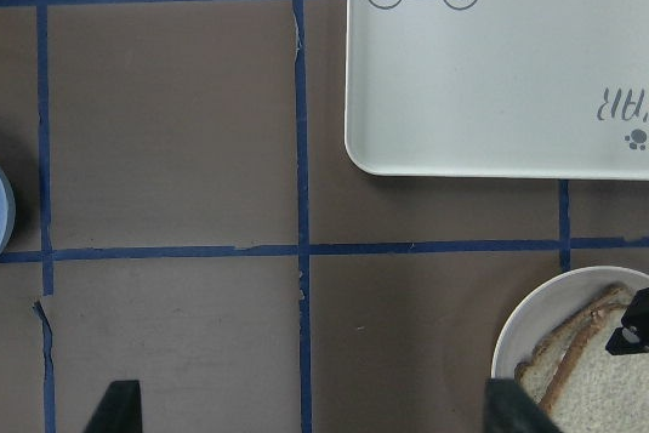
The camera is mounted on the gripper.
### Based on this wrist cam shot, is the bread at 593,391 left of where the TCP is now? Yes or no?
No.

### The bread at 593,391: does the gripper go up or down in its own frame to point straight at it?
Down.

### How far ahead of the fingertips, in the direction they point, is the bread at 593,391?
0.301 m.

